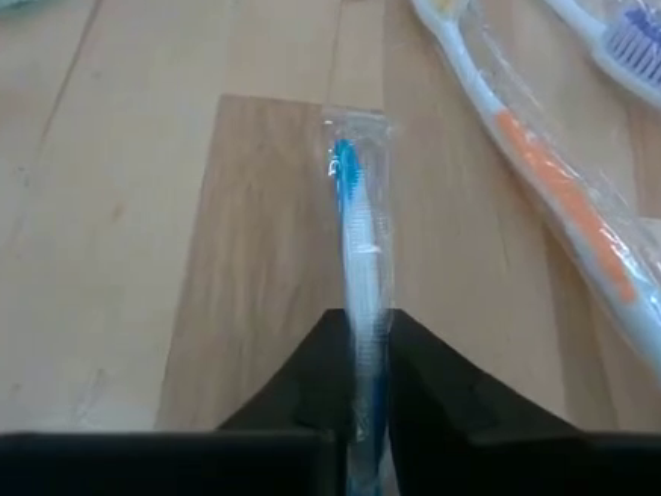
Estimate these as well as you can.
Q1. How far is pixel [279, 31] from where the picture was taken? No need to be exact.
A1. ~6 in

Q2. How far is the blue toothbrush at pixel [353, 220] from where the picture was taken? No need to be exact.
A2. ~5 in

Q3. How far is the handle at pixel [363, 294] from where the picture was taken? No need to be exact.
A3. ~4 in

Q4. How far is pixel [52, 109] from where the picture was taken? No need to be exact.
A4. ~5 in

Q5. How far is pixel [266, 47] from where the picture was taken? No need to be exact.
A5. ~6 in

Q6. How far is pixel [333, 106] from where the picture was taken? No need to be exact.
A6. ~5 in

